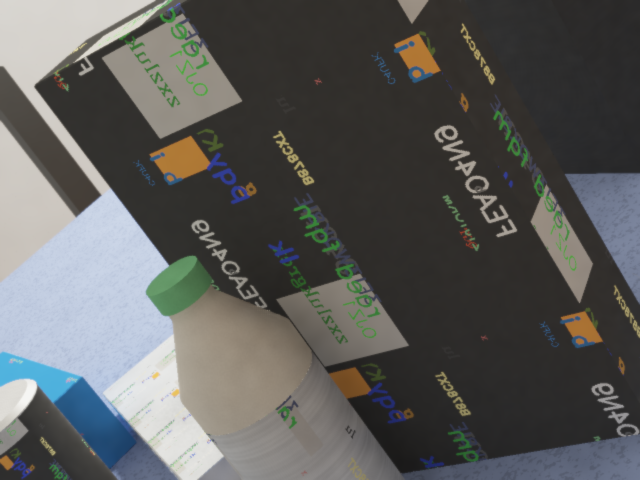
the spot at pixel (83, 310) depth (from camera) (centimetres):
122.6
the spot at pixel (119, 211) depth (centimetres):
149.3
the bottle at pixel (261, 387) depth (from camera) (centimetres):
53.6
line length the spot at pixel (565, 188) to the bottle at pixel (261, 387) (centimetres):
17.3
